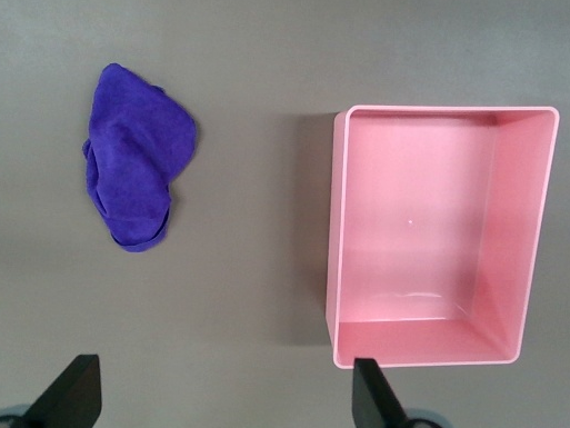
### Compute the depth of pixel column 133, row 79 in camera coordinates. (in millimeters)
510 mm

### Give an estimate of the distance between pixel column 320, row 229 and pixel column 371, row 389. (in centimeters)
47.5 cm

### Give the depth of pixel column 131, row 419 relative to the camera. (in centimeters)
64.7 cm

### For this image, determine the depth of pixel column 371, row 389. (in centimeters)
12.6 cm

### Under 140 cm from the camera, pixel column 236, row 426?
yes

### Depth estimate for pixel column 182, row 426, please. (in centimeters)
65.9 cm

